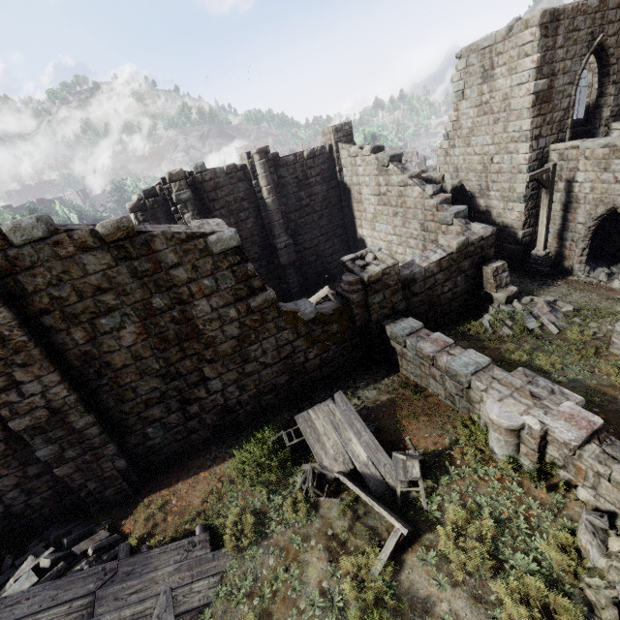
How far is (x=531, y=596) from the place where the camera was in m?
4.70

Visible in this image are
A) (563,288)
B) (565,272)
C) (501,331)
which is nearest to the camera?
(501,331)

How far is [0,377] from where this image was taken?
6.39 metres

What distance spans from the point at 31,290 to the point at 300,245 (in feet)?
45.2

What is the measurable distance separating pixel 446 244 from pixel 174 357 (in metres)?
9.72

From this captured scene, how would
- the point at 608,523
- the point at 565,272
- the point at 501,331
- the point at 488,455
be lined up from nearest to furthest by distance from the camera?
the point at 608,523 < the point at 488,455 < the point at 501,331 < the point at 565,272

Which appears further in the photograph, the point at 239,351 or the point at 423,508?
the point at 239,351

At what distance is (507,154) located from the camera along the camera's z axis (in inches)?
547

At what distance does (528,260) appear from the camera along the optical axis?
1534cm

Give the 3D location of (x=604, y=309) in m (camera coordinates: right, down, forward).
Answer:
(10.14, -0.02, 10.66)

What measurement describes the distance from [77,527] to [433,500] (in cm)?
862

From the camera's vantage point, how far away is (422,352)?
8609 mm

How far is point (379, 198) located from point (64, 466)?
15673 mm

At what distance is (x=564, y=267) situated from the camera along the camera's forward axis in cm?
1426

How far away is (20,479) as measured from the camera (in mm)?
7633

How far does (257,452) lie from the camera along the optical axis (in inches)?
315

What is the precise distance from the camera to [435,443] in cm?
760

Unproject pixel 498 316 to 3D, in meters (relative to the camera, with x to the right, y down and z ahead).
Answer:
(6.65, 0.22, 10.95)

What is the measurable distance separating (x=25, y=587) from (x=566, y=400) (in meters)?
11.4

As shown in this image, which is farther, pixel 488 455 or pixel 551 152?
pixel 551 152

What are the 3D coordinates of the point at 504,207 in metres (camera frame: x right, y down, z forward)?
(9.39, -4.94, 14.99)

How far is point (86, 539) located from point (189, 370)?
4.51 metres

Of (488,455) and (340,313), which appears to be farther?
(340,313)
